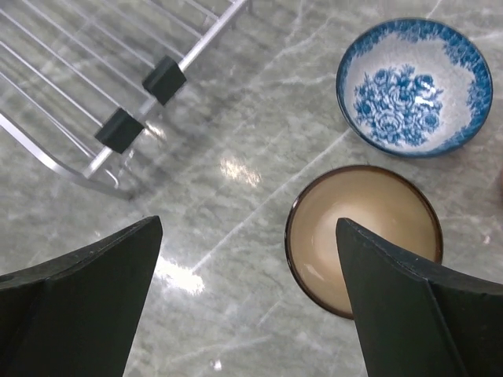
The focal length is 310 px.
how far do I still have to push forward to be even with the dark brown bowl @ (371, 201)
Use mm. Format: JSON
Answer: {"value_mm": 61}
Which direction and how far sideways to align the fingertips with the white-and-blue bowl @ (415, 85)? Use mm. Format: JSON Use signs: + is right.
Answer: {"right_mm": 150}
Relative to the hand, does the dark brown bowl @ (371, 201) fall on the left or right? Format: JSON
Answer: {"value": "right"}
